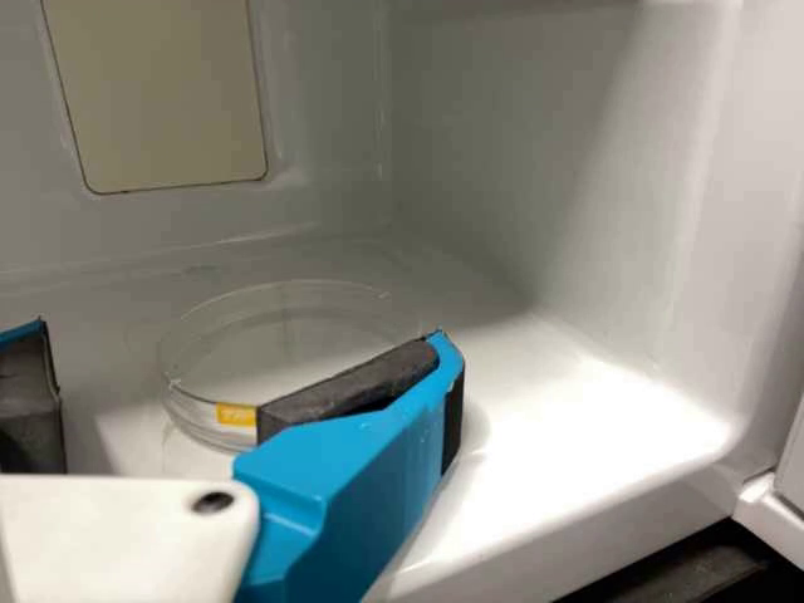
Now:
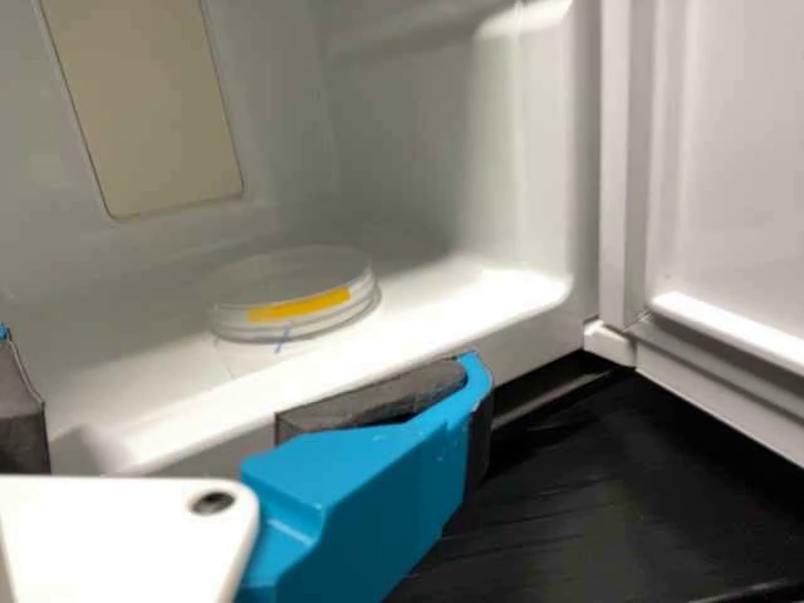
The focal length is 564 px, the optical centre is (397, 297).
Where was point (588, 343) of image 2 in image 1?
[742, 512]
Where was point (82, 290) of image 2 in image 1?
[42, 283]
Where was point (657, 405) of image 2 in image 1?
out of view
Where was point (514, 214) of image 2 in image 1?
[655, 291]
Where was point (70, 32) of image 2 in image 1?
out of view
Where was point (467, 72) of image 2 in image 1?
[613, 53]
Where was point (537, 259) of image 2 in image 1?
[683, 371]
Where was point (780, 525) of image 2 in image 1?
out of view
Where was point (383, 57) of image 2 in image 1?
[474, 17]
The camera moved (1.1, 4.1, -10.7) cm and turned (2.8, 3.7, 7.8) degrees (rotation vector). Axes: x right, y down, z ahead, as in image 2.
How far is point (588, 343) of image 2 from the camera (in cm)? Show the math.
In image 1: (742, 512)
Lens distortion: small
Without the rotation = (742, 512) rotated by (-2.8, -3.7, -7.8) degrees = (726, 489)
Parallax in y = 489 − 343 = 146 px
Pixels from centre = 489 − 297 = 192 px
Depth = (focal length × move down − pixels from centre × move ahead) ÷ parallax = (564 × 4.1 − 192 × (-10.7)) ÷ 146 = (2312.4 − (-2054.4)) ÷ 146 = 4366.8 ÷ 146 = 29.9 cm
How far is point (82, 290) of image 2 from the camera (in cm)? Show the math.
In image 1: (42, 283)
Lens distortion: small
Without the rotation = (42, 283) rotated by (-2.8, -3.7, -7.8) degrees = (-8, 364)
Parallax in x = -8 − 82 = -90 px
Pixels from centre = -8 − 397 = -405 px
Depth = (focal length × move right − pixels from centre × move ahead) ÷ parallax = (564 × 1.1 − (-405) × (-10.7)) ÷ (-90) = (620.4 − 4333.5) ÷ (-90) = -3713.1 ÷ (-90) = 41.3 cm
